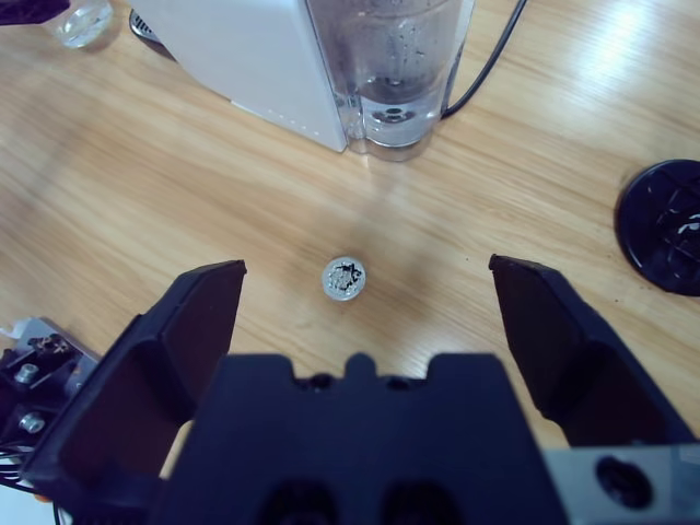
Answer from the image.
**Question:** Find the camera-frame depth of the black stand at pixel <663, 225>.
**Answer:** around 24.7 centimetres

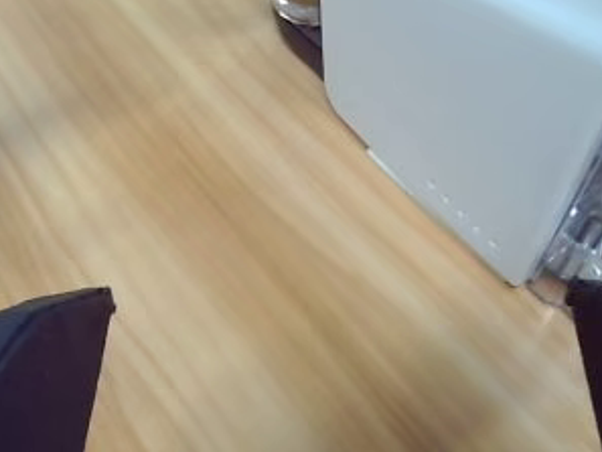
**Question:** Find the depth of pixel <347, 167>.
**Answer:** around 36.7 centimetres

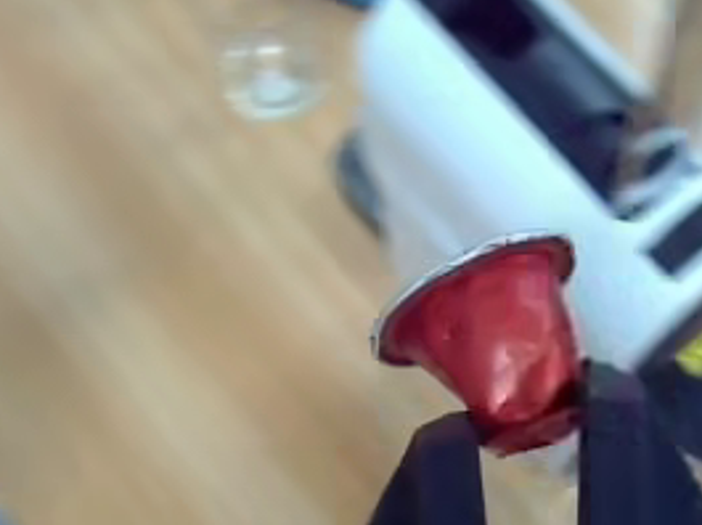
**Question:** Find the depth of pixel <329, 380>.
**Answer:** around 51.8 centimetres

